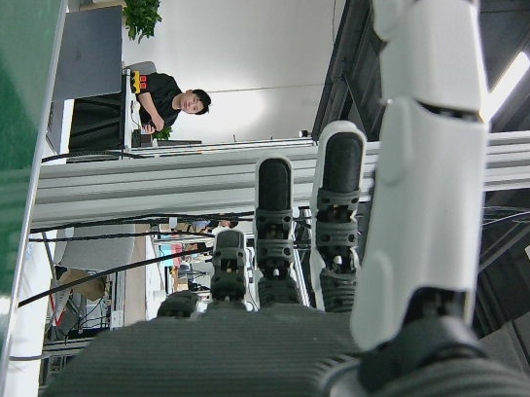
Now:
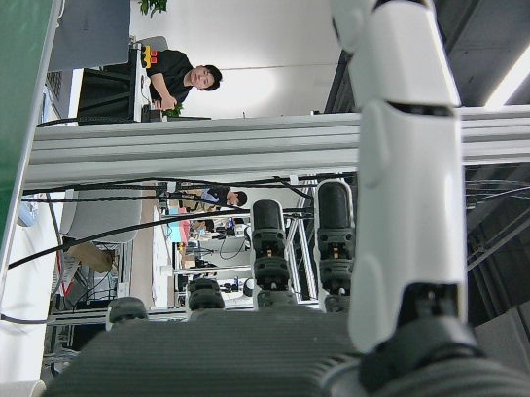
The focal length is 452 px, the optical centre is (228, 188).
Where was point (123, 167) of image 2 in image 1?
[124, 204]
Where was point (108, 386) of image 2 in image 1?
on the gripper
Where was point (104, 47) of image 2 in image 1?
[96, 77]
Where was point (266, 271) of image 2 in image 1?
moved
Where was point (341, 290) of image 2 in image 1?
hidden
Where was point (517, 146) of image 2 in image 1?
[514, 172]
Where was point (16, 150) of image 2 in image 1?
[22, 198]
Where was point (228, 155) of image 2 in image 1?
[229, 189]
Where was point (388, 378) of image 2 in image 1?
on the gripper
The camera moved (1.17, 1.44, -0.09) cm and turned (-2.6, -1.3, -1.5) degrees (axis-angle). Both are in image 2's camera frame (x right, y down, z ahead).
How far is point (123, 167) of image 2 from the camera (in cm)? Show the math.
In image 1: (124, 204)
Lens distortion: small
Without the rotation = (124, 204) rotated by (2.6, 1.3, 1.5) degrees = (135, 181)
Parallax in y = 181 - 167 = 14 px
Pixels from centre = 181 - 188 = -7 px
Depth = (focal length * move down - pixels from centre * move ahead) / parallax = (452 * 1.44 - (-7) * (-0.09)) / 14 = (650.88 - 0.63) / 14 = 650.25 / 14 = 46.4 cm
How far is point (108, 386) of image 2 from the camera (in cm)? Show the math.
In image 1: it moves with the camera, so can't triangulate
Estimated depth ~ 7.6 cm
